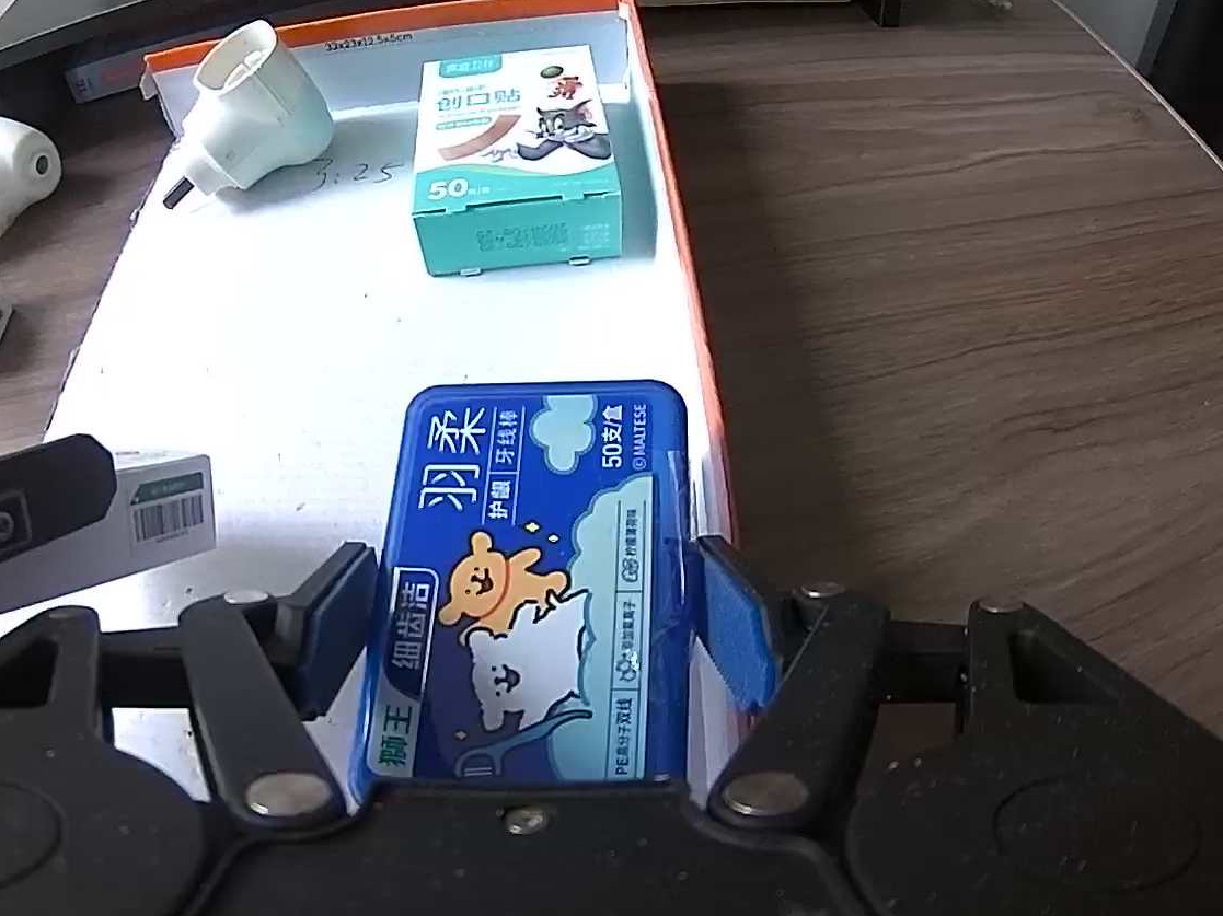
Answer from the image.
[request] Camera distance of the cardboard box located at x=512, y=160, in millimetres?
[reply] It's roughly 271 millimetres from the lens.
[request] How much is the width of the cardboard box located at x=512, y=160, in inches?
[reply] 2.7 inches wide.
